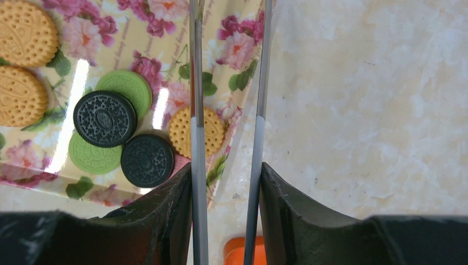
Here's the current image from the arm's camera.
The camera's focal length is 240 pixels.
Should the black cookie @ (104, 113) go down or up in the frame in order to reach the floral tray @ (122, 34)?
up
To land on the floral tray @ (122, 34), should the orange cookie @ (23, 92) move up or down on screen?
up
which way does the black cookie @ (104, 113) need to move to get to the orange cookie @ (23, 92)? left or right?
left
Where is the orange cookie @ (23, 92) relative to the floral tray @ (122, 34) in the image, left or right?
left
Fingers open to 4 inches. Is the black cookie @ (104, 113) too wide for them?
no
